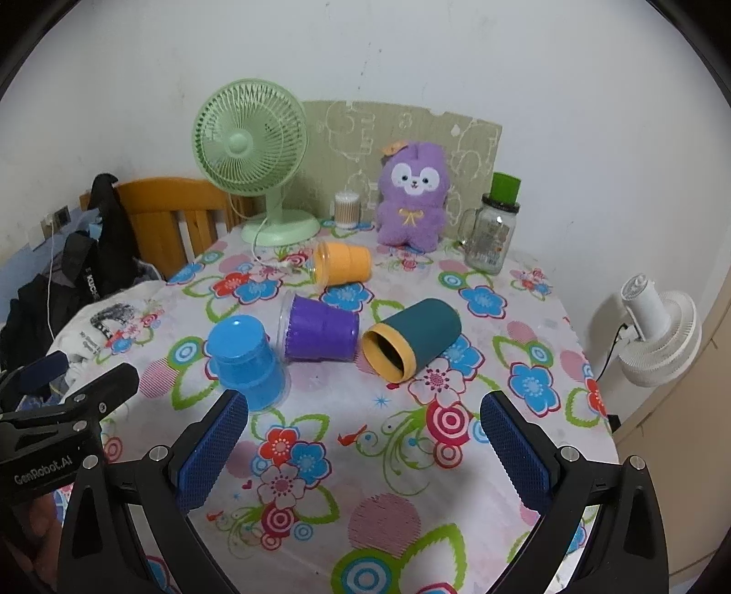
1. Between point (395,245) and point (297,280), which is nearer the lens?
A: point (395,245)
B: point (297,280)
B
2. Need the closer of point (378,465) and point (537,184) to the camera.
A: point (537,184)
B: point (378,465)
B
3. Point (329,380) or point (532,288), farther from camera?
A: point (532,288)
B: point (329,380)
A
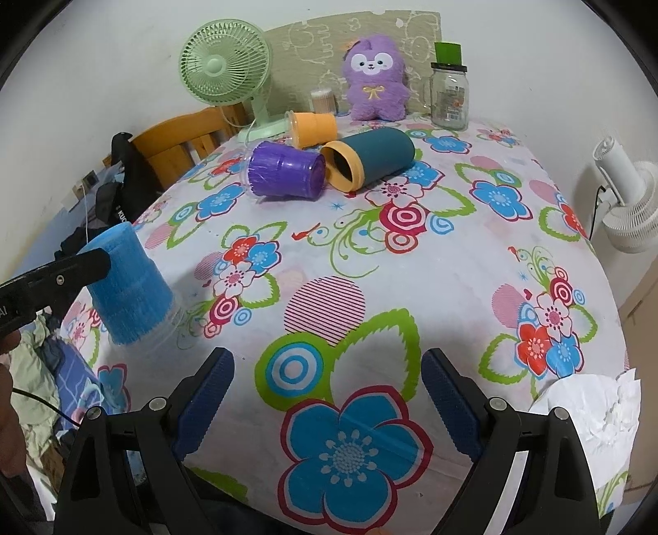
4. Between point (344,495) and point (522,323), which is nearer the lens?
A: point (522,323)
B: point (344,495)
B
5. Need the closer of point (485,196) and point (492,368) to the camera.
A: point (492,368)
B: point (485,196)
A
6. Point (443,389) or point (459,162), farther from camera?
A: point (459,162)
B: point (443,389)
A
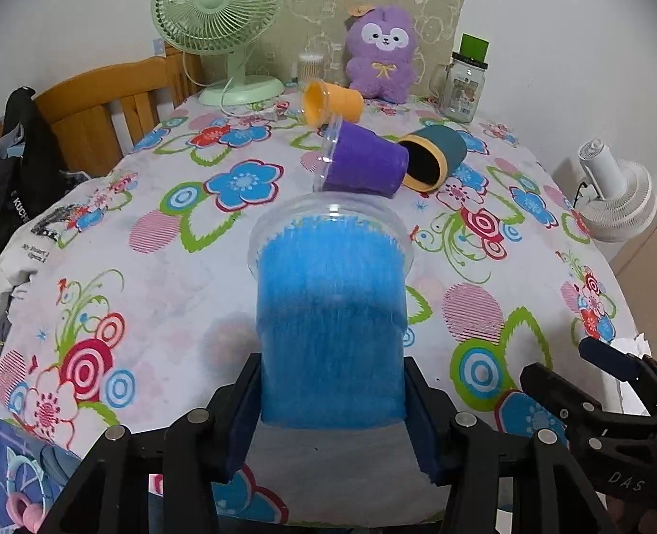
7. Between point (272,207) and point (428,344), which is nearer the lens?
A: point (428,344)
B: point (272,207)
A
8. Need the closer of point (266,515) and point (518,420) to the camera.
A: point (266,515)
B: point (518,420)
A
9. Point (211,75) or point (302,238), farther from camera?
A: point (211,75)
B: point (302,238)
A
